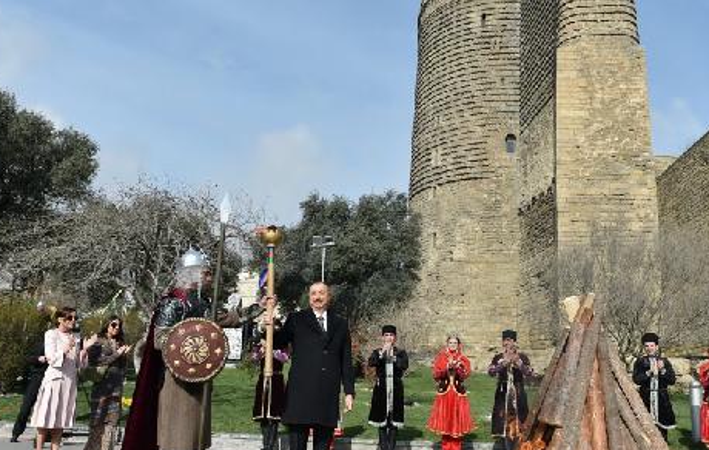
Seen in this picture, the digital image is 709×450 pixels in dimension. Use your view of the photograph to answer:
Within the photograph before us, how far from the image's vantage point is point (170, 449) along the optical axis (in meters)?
5.11

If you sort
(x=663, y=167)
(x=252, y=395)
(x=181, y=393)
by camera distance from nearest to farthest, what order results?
(x=181, y=393)
(x=252, y=395)
(x=663, y=167)

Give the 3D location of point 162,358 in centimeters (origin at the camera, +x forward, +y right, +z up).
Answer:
(531, -148, -104)

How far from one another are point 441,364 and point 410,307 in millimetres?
26670

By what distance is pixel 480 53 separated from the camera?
125 feet

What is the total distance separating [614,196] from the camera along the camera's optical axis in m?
26.5

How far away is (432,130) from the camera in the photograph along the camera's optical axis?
40.2 m

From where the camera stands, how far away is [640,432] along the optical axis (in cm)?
521

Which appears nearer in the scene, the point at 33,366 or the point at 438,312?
the point at 33,366

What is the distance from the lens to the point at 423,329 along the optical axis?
36.3m

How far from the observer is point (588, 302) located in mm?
5713

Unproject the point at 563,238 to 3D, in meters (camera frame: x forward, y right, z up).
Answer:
(26.25, 8.29, -0.52)

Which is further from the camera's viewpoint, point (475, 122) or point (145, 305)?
point (475, 122)

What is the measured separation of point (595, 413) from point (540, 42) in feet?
98.8

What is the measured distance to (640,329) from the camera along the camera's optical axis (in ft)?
66.3

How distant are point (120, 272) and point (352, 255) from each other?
1285 cm

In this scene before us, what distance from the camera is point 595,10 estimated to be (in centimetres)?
2758

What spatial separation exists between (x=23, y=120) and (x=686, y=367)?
2887 cm

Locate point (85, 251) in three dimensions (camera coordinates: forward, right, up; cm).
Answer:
(2585, -1002, -102)

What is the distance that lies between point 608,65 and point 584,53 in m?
1.08

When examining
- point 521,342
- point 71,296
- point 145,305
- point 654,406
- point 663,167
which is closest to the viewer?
point 654,406

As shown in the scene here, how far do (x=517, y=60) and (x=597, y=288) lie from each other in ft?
64.5

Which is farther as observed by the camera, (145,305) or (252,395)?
(145,305)
